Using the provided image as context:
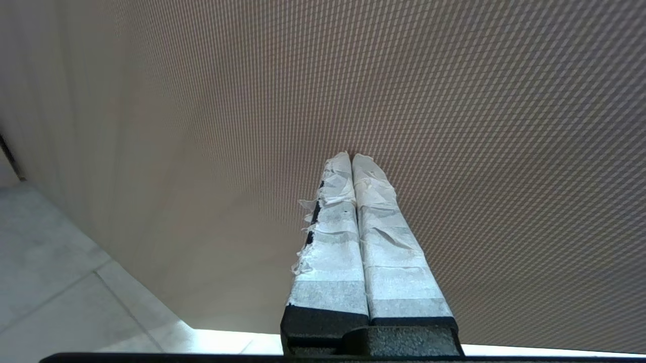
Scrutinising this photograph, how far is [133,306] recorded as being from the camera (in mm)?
668

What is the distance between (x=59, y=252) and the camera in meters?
0.630

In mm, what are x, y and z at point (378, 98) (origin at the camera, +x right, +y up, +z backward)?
(19, 30, -111)

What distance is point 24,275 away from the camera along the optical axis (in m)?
0.592

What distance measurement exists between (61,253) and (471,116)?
30.88 inches

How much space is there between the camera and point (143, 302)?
679 millimetres

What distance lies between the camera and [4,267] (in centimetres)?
58.1

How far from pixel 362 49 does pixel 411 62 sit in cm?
1.7

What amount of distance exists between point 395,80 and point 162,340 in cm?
75.9

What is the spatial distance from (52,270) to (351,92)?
750mm

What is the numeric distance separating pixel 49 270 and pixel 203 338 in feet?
1.074

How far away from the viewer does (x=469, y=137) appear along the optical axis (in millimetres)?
107

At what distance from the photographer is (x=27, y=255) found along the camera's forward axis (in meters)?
0.604

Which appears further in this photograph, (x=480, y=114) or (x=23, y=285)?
(x=23, y=285)

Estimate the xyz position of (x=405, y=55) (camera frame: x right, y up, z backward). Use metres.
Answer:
(0.026, 0.042, -0.104)

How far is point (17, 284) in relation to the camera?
583 mm

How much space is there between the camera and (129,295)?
670 mm

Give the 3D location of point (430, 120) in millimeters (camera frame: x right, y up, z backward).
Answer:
(35, 22, -106)
